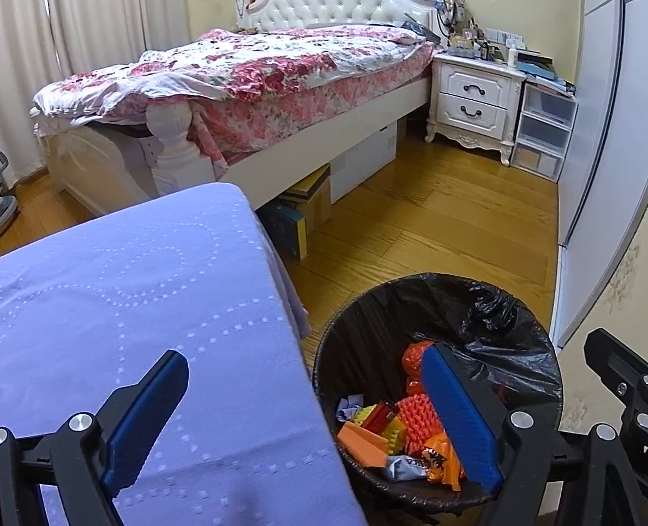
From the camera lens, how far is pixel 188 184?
629mm

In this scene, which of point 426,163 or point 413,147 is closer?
point 426,163

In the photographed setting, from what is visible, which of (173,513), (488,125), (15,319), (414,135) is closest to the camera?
(173,513)

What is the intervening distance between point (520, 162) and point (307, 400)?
6.531ft

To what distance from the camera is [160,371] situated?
0.297ft

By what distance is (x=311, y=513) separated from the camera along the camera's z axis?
112 mm

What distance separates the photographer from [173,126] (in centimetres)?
56.0

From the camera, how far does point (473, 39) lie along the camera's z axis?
1543 mm

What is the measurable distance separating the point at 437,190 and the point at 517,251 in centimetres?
48.5

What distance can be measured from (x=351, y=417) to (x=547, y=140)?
189.8cm

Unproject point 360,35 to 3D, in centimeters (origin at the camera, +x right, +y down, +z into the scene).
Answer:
(20.2, -114.0, 139.7)

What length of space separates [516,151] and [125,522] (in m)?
2.085

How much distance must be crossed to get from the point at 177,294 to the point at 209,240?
5.5 centimetres

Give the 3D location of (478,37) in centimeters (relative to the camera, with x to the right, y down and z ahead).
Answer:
(98.3, -138.0, 156.2)

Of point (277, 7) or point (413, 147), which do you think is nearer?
point (413, 147)

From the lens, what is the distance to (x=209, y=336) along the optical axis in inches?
7.19

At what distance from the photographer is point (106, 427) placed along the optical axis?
6.2 cm

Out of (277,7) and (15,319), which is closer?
(15,319)

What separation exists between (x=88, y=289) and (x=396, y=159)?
1679 millimetres

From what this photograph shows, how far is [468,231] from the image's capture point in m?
1.235

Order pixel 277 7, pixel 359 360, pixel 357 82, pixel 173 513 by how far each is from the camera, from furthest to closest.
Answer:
1. pixel 277 7
2. pixel 357 82
3. pixel 359 360
4. pixel 173 513

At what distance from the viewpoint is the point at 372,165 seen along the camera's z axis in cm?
150.4

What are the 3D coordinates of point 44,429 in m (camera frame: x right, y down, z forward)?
(-0.165, 0.101, 0.129)
